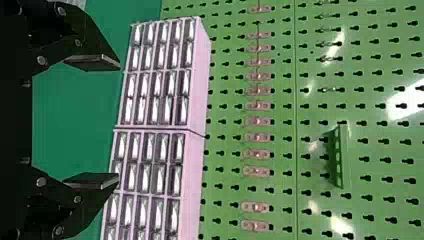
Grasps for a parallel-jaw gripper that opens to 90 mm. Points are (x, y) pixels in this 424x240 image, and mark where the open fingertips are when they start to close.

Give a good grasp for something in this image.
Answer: [[330, 161], [353, 157]]

